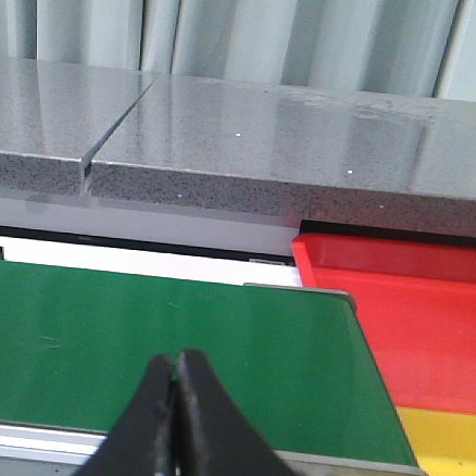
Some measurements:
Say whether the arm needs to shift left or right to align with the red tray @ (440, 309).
right
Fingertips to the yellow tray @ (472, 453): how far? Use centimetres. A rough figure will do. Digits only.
29
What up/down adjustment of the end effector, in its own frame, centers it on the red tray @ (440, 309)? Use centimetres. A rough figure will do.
down: 15
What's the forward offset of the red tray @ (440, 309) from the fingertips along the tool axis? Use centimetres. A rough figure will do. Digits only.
34
